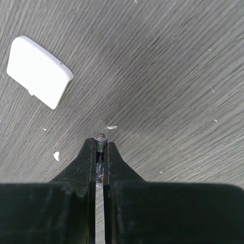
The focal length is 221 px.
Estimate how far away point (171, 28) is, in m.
0.121
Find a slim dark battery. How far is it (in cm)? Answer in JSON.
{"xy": [100, 137], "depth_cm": 14.4}
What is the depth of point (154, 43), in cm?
12.8
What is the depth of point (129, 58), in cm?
13.7
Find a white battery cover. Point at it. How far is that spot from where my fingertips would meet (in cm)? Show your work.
Where the fingertips would meet: pixel (101, 147), depth ≈ 14.9 cm
White battery cover: pixel (39, 78), depth ≈ 16.1 cm
Ahead = object depth − fingertip depth = 16.1 − 14.9 = 1.2 cm
Right of the fingertips ≈ -4.6 cm
Down from the fingertips ≈ -4.9 cm
Total distance = √(ahead² + right² + down²) = √(1.2² + (-4.6)² + (-4.9)²) = 6.8 cm
